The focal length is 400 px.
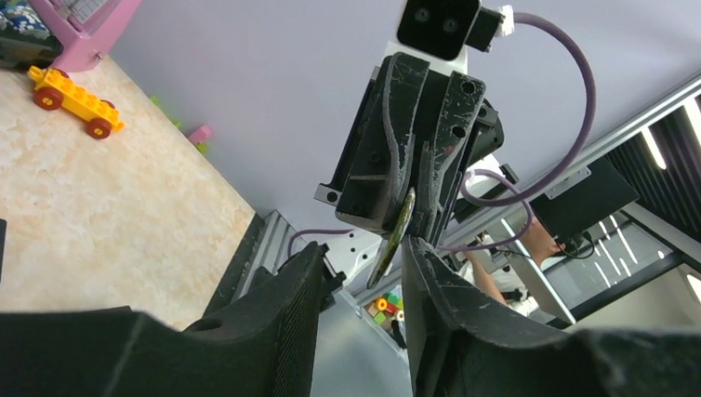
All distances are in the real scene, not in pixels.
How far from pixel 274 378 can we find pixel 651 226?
5.416 metres

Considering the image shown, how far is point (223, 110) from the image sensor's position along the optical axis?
816 mm

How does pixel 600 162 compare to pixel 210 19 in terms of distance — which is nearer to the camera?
pixel 210 19

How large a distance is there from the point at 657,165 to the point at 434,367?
15.871 ft

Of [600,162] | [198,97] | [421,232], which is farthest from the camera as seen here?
[600,162]

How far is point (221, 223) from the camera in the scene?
69.5 cm

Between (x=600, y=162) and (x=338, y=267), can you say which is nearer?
(x=338, y=267)

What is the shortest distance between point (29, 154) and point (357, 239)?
407mm

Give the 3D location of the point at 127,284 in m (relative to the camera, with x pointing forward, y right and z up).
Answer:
(0.463, -0.252, -0.097)

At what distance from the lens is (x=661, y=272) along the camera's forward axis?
4.056 m

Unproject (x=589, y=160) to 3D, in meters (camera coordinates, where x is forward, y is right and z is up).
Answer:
(0.835, 0.513, 0.081)

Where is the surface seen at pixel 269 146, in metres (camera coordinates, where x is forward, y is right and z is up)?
(0.846, -0.169, 0.109)

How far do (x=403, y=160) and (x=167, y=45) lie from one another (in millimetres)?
751

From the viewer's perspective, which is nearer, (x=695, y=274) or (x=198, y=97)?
(x=198, y=97)

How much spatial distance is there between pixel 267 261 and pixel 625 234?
5074mm

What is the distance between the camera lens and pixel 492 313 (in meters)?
0.078

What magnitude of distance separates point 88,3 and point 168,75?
242mm

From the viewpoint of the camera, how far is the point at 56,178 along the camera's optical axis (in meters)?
0.467

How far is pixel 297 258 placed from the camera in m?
0.119

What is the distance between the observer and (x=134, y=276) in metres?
0.477

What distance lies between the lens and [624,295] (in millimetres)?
4194

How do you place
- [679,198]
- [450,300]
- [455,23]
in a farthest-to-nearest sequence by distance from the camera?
[679,198]
[455,23]
[450,300]

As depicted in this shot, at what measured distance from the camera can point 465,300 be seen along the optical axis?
86 mm
